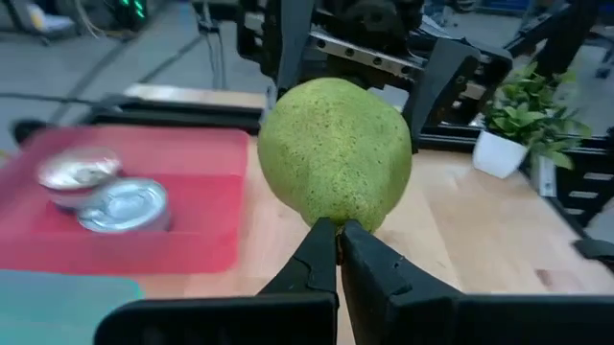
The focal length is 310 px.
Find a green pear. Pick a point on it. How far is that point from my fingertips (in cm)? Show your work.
Where the fingertips would meet: at (338, 230), depth ≈ 11.0 cm
Green pear: at (336, 139), depth ≈ 12.6 cm
Ahead = object depth - fingertip depth = 12.6 - 11.0 = 1.6 cm
Right of the fingertips ≈ 0.1 cm
Down from the fingertips ≈ -3.4 cm
Straight-line distance = √(ahead² + right² + down²) = √(1.6² + 0.1² + (-3.4)²) = 3.8 cm
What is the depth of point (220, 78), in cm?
106.4
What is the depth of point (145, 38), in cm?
364.5
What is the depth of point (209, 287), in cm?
30.1
